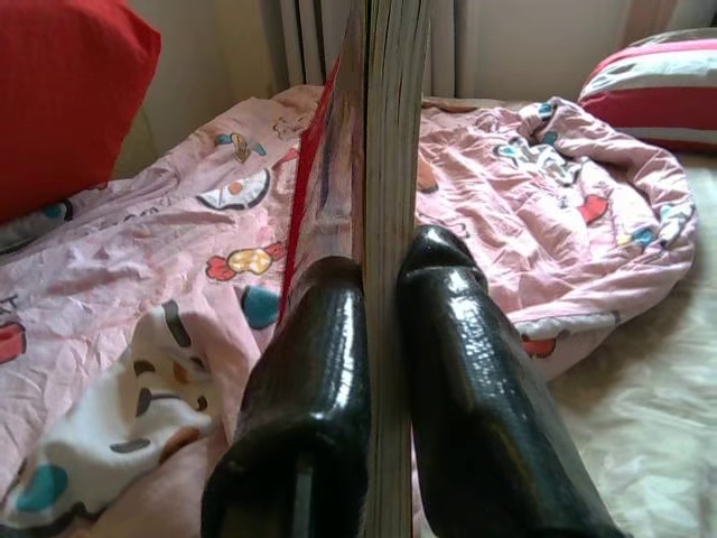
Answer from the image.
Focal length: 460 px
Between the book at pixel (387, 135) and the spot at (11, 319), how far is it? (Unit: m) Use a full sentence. The Euclidean distance from the spot at (11, 319) to the book at pixel (387, 135) measures 0.504 metres.
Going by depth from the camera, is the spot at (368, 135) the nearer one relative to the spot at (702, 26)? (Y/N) Y
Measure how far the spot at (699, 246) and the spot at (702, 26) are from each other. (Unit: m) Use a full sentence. Going straight from the spot at (699, 246) to the spot at (702, 26) covers 0.712 metres.
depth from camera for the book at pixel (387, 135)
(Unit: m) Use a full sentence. The book at pixel (387, 135) lies at roughly 0.081 metres from the camera.
